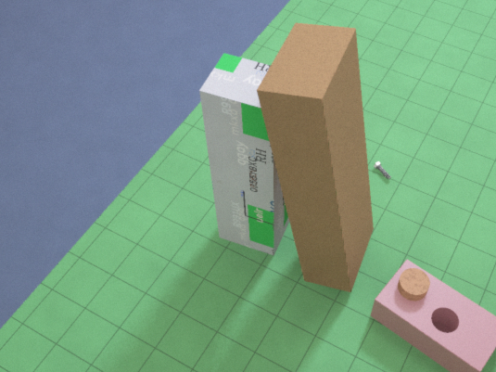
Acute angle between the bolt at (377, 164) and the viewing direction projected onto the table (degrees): 28°
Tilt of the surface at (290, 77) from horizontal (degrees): 10°
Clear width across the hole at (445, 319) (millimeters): 24 millimetres
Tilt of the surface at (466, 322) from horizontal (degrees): 0°
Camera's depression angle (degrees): 53°
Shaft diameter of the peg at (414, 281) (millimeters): 27 millimetres
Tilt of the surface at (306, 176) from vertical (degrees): 0°
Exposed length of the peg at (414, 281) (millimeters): 12 millimetres
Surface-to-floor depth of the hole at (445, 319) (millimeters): 31 millimetres
